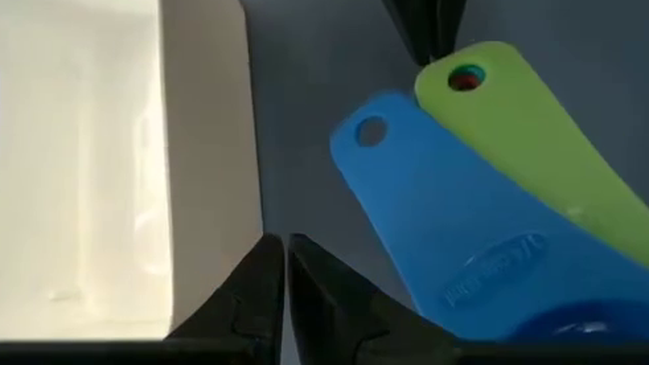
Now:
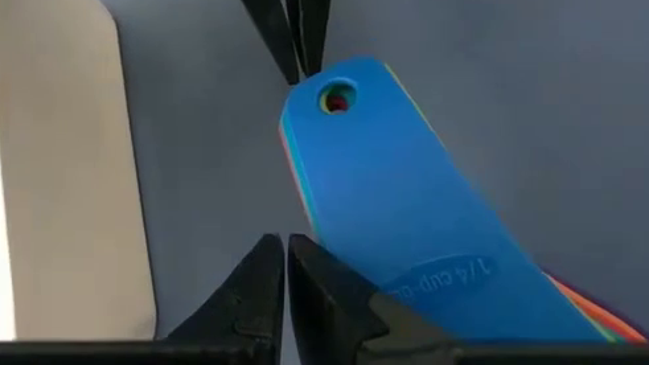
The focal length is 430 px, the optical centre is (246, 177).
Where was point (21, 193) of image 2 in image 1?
[179, 153]
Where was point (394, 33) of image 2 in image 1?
[529, 23]
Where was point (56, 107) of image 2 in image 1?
[203, 83]
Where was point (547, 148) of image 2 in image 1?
out of view
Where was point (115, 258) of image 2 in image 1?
[240, 223]
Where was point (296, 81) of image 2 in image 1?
[426, 62]
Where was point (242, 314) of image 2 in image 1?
on the gripper
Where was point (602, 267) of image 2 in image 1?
out of view
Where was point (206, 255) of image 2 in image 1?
[319, 231]
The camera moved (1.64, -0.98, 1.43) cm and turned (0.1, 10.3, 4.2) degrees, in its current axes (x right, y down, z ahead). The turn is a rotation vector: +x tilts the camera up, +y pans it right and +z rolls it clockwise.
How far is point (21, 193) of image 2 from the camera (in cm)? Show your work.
Match in image 1: (179, 153)
Lens distortion: small
Corrected for the turn = (179, 153) rotated by (-0.1, -10.3, -4.2) degrees = (95, 161)
Disparity in x = 95 - 21 = 74 px
Pixels from centre = 95 - 246 = -151 px
Depth = (focal length · move right - pixels from centre · move ahead) / disparity = (430 · 1.64 - (-151) · 1.43) / 74 = (705.2 - (-215.93)) / 74 = 921.13 / 74 = 12.4 cm
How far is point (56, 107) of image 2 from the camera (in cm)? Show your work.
Match in image 1: (203, 83)
Lens distortion: small
Corrected for the turn = (203, 83) rotated by (-0.1, -10.3, -4.2) degrees = (116, 87)
Disparity in x = 116 - 56 = 60 px
Pixels from centre = 116 - 246 = -130 px
Depth = (focal length · move right - pixels from centre · move ahead) / disparity = (430 · 1.64 - (-130) · 1.43) / 60 = (705.2 - (-185.9)) / 60 = 891.1 / 60 = 14.9 cm
